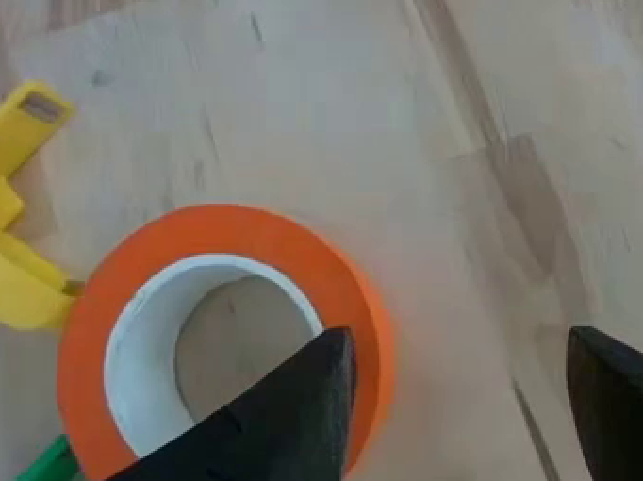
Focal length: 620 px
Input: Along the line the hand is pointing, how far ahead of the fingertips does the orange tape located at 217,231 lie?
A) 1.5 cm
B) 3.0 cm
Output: A) 1.5 cm
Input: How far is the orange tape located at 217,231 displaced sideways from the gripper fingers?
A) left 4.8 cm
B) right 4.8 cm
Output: A) left 4.8 cm
